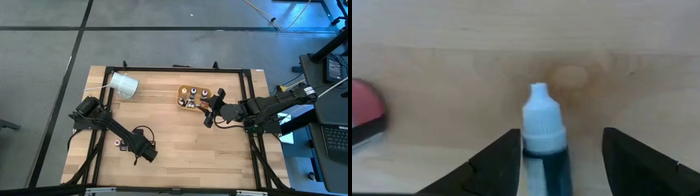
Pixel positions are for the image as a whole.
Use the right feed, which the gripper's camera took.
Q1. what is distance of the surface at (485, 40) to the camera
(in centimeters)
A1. From where the picture was taken, the surface at (485, 40) is about 11.1 centimeters away.

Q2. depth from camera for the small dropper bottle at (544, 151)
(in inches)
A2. The distance from the camera to the small dropper bottle at (544, 151) is 3.7 inches.

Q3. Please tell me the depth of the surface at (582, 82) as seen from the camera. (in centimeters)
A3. The surface at (582, 82) appears at a camera distance of 10.9 centimeters.

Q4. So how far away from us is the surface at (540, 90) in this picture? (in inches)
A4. The distance between the lens and the surface at (540, 90) is 3.8 inches.

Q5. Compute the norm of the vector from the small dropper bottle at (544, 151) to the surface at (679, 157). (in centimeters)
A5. distance from the small dropper bottle at (544, 151) to the surface at (679, 157) is roughly 6.2 centimeters

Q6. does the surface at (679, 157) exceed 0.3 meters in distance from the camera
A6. no

